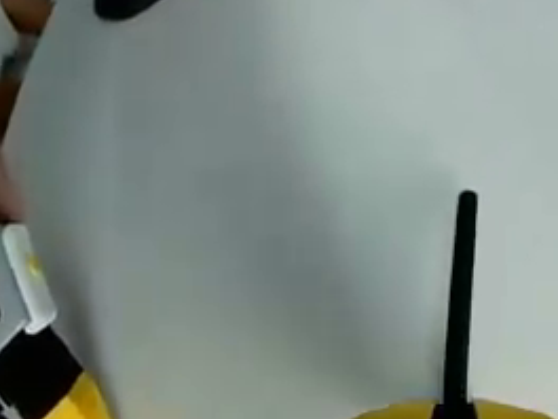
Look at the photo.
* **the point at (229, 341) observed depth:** 5.9 inches
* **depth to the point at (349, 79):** 7.2 inches
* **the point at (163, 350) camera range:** 6.1 inches
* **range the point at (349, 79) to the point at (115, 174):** 4.6 inches
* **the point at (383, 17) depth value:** 7.7 inches
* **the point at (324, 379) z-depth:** 5.2 inches
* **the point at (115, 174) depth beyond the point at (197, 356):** 2.1 inches
